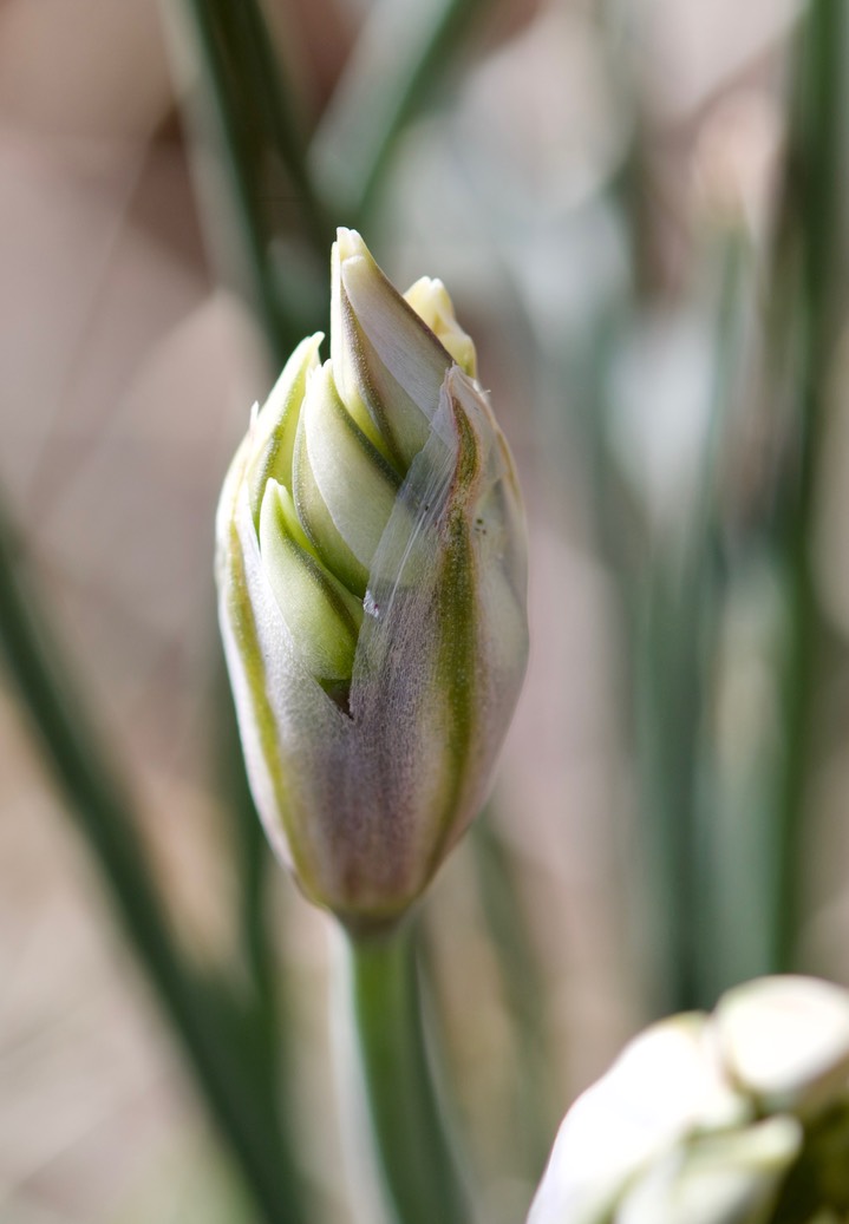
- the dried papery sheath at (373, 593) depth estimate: 70 millimeters
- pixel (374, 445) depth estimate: 70 millimeters
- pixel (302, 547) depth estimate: 71 millimeters
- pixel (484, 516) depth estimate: 72 millimeters
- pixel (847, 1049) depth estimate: 72 millimeters
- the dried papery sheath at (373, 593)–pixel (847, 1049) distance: 24 millimeters
